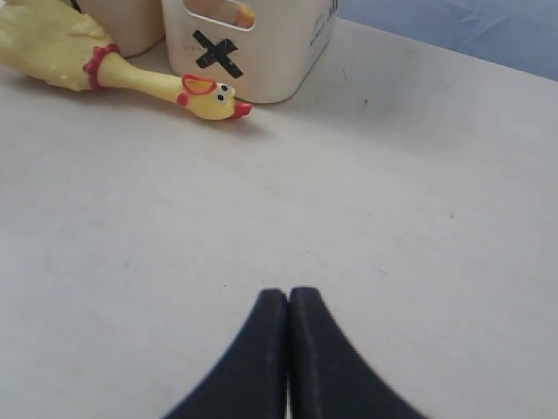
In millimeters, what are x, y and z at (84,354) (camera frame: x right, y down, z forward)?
(-133, 99, 369)

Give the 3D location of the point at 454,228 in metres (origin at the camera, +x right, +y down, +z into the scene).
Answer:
(0.162, 0.017, 0.483)

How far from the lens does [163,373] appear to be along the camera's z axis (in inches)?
14.37

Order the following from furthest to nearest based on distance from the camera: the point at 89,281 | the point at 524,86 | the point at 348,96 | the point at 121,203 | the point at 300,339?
the point at 524,86
the point at 348,96
the point at 121,203
the point at 89,281
the point at 300,339

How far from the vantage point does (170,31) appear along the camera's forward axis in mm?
553

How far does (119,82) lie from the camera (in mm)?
543

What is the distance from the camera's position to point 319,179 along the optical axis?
509 mm

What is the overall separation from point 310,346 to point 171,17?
510 mm

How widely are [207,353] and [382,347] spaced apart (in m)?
0.128

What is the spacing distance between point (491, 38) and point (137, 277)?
2.108 ft

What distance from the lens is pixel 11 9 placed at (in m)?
0.534

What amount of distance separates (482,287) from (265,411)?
16.04 inches

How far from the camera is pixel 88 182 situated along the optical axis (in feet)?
1.568

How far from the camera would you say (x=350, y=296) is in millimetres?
421

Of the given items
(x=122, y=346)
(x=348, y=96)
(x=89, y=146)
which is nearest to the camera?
(x=122, y=346)

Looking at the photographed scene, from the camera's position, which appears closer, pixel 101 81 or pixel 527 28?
pixel 101 81

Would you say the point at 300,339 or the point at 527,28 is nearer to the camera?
the point at 300,339

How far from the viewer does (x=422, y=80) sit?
0.647 metres

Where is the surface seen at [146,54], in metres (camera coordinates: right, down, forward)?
(-0.158, -0.185, 0.623)

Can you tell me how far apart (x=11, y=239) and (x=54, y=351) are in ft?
0.365

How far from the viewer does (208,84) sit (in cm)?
51.8
